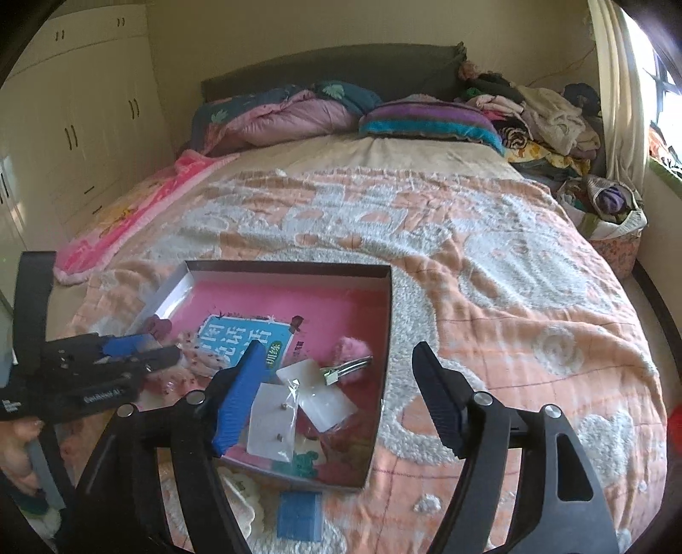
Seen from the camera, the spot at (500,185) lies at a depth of 507 millimetres.
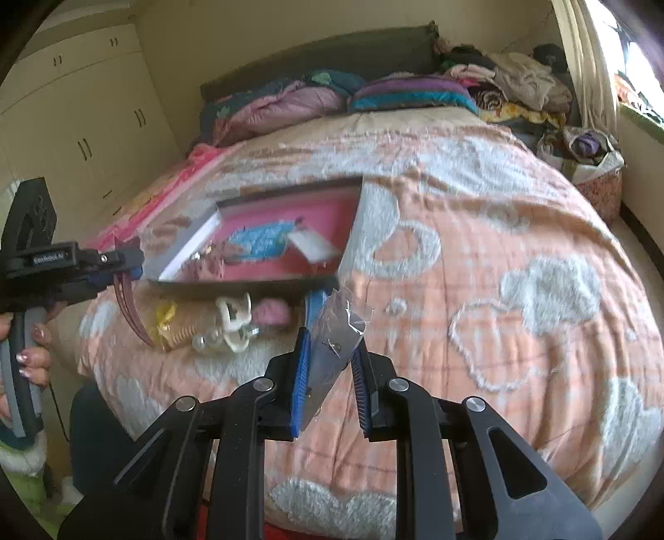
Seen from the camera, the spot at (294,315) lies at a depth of 257 millimetres.
